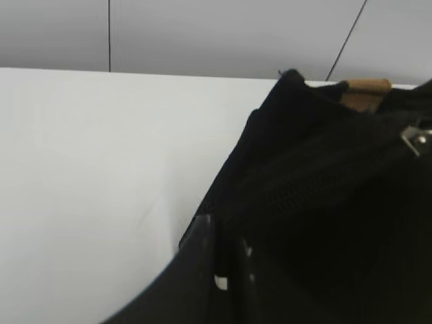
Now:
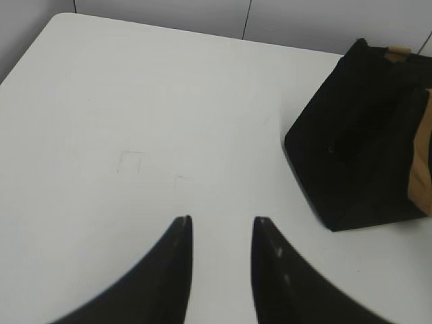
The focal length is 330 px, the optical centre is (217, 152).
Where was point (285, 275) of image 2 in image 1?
on the gripper
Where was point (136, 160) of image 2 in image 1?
out of view
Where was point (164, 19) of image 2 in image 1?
out of view
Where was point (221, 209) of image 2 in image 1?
out of view
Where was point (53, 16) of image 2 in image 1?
out of view
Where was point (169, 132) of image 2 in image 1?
out of view
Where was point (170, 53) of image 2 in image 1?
out of view
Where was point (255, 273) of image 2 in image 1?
on the gripper
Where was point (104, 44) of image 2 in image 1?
out of view
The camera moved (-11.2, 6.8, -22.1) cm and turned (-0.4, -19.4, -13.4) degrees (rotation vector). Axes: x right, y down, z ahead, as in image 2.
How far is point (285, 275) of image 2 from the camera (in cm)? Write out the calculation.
Same point in image 1: it moves with the camera, so can't triangulate
Estimated depth ≈ 8.1 cm
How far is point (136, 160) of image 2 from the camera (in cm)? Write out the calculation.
Same point in image 1: out of view, so can't triangulate
Estimated depth ≈ 41.8 cm
